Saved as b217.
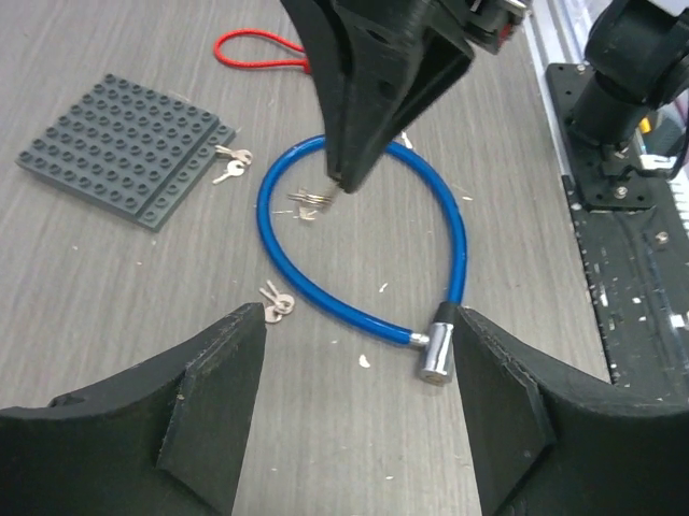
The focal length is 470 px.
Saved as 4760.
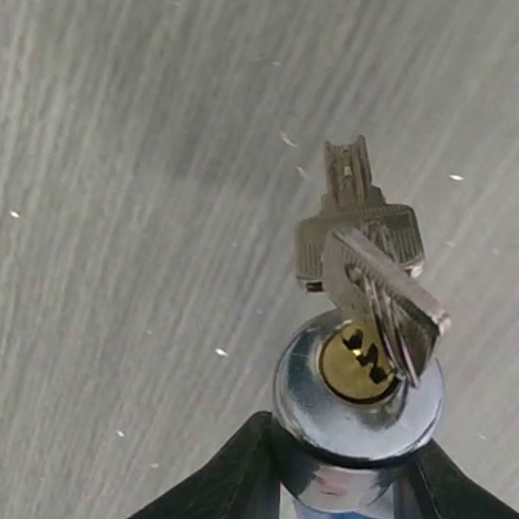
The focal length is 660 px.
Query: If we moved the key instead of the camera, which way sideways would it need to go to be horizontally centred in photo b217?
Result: right
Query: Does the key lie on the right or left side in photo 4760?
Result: right
